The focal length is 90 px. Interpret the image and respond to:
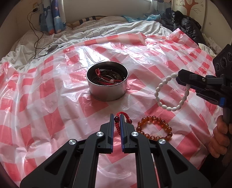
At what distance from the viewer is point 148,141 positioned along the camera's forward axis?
67 mm

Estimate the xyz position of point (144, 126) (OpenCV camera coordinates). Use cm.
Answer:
(5.8, 6.6, 16.6)

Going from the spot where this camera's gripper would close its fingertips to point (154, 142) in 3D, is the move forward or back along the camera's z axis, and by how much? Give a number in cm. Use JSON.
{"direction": "back", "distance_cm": 6.0}

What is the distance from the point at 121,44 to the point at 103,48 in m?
0.114

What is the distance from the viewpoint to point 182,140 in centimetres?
12.8

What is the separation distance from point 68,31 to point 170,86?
85.4cm

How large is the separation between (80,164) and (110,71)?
0.224 m

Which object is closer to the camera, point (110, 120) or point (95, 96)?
point (110, 120)

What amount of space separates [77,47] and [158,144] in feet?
1.498

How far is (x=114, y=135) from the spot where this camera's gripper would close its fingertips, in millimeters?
52

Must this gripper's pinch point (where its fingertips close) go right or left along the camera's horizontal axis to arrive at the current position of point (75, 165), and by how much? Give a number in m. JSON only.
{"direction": "left", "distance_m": 0.032}

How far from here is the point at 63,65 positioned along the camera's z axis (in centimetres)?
27.9

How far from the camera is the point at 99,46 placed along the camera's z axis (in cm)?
35.3

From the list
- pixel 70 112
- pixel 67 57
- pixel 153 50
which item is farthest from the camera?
pixel 153 50

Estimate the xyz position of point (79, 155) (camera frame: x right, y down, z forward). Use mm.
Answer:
(-32, 55, 61)

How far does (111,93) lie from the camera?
188mm

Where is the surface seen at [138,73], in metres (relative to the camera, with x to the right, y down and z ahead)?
(0.066, -0.059, 0.243)

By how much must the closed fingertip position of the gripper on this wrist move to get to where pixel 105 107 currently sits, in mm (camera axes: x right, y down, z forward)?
(-22, -5, 60)

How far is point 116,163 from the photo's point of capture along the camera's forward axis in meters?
0.120

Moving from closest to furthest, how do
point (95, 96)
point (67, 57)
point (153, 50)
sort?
1. point (95, 96)
2. point (67, 57)
3. point (153, 50)

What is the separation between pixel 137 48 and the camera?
0.379m

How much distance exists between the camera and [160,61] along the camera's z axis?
29.1 centimetres

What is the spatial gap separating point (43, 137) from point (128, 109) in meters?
0.216

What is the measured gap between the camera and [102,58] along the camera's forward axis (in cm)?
31.2

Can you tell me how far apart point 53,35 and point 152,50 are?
29.58 inches

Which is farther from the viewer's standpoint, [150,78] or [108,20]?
[108,20]
